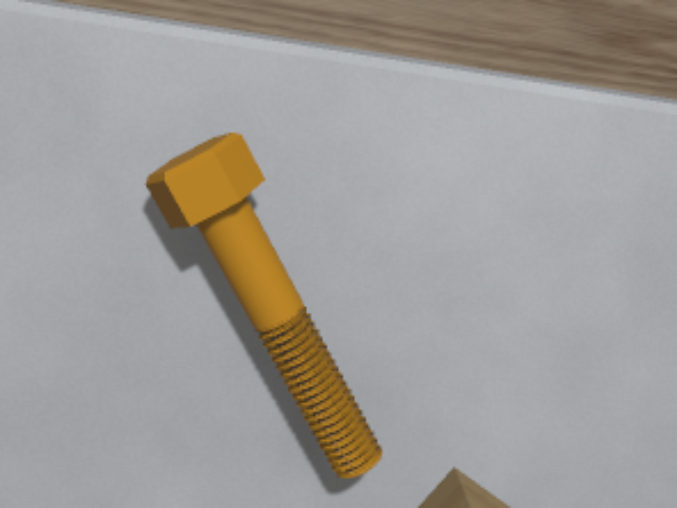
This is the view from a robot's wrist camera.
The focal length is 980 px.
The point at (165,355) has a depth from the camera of 0.215 m.
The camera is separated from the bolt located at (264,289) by 0.197 m.
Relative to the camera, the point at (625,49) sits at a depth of 0.940 m.
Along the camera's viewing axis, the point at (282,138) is 0.205 m out.
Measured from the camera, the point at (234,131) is 0.204 m away.
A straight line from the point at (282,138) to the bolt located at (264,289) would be 0.032 m long.
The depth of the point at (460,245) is 0.214 m.
